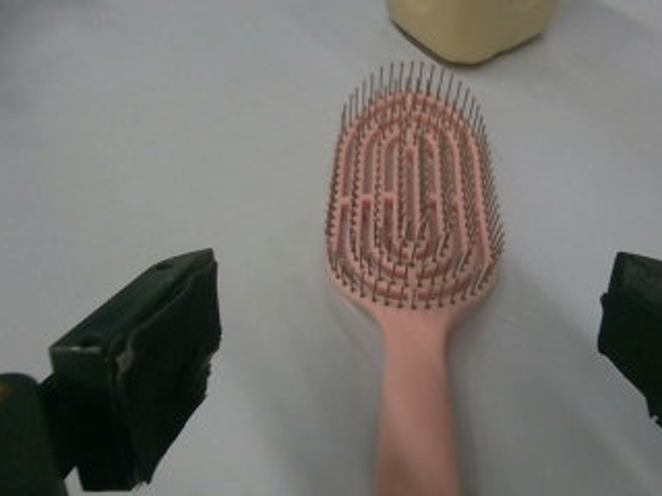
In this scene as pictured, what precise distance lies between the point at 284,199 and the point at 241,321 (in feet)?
0.20

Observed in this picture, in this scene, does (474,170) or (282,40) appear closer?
(474,170)

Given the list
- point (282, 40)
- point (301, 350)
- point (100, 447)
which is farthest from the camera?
point (282, 40)

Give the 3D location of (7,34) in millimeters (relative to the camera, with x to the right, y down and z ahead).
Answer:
(-209, -139, 305)

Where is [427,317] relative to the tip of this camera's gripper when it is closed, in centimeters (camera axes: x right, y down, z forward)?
(1.6, 1.8, 4.3)

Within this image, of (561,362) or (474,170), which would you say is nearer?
(561,362)

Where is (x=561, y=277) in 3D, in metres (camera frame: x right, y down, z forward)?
(0.095, 0.012, 0.179)

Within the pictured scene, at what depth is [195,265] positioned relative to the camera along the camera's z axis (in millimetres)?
86

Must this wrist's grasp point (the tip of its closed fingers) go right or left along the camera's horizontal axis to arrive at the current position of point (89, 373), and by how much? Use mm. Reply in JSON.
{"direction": "left", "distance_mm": 49}

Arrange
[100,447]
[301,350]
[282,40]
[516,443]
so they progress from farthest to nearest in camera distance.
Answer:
[282,40], [301,350], [516,443], [100,447]

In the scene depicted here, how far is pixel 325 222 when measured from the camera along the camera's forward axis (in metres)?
0.20

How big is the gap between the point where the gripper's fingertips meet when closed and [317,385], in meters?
0.07

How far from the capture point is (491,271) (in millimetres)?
173

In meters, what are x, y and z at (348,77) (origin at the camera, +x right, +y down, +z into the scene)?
(0.010, -0.098, 0.257)

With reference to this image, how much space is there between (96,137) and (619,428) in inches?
10.70

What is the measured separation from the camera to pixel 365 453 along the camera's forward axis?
0.15 m

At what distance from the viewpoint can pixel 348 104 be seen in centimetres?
24.5

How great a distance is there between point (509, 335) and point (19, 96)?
293 mm

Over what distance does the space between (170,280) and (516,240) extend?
15.5cm

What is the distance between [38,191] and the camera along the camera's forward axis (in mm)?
229

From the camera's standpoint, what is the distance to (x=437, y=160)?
0.658ft

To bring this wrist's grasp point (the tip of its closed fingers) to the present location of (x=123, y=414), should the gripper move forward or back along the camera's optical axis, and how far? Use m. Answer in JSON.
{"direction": "back", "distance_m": 0.047}

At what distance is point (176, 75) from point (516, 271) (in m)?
0.22

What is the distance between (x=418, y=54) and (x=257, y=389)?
8.18 inches

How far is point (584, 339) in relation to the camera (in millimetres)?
164

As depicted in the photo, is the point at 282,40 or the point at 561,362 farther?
the point at 282,40

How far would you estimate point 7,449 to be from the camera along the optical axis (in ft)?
0.17
